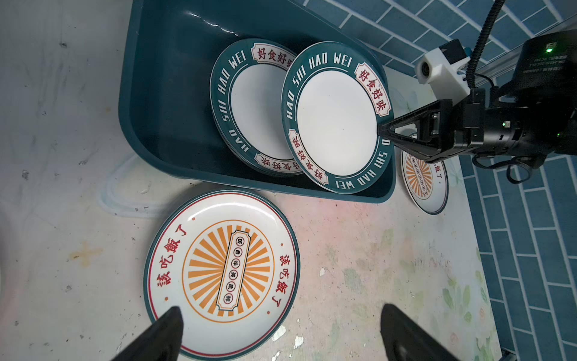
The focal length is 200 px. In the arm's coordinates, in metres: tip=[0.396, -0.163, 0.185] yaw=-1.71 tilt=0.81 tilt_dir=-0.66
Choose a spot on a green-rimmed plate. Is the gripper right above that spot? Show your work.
Green-rimmed plate: at (335, 106)
Spot straight below the gripper: (211, 272)
Gap right in the image ≈ 0.137 m
Gap up in the image ≈ 0.203 m
Image right, in the arm's axes = (cos(yaw), sin(yaw)) = (cos(-1.71), sin(-1.71)) = (-0.139, -0.990)
Image up, in the arm's axes = (-sin(yaw), cos(yaw)) = (0.990, -0.139)
Move = gap right × image right + gap up × image up = 0.137 × (-0.139, -0.990) + 0.203 × (0.990, -0.139) = (0.182, -0.164) m
New position = tip + move = (0.396, -0.163) + (0.182, -0.164) = (0.578, -0.327) m
Distance to move = √(0.182² + (-0.164)²) = 0.245 m
Lined up (within 0.02 m)? 0.245 ≥ 0.02, so no
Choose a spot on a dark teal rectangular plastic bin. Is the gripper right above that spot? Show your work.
Dark teal rectangular plastic bin: at (181, 33)
Spot straight below the gripper: (211, 272)
Gap right in the image ≈ -0.059 m
Gap up in the image ≈ 0.284 m
Image right, in the arm's axes = (cos(yaw), sin(yaw)) = (cos(-1.71), sin(-1.71)) = (-0.139, -0.990)
Image up, in the arm's axes = (-sin(yaw), cos(yaw)) = (0.990, -0.139)
Move = gap right × image right + gap up × image up = -0.059 × (-0.139, -0.990) + 0.284 × (0.990, -0.139) = (0.289, 0.019) m
New position = tip + move = (0.396, -0.163) + (0.289, 0.019) = (0.685, -0.144) m
Distance to move = √(0.289² + 0.019²) = 0.290 m
Lined up (within 0.02 m)? 0.290 ≥ 0.02, so no
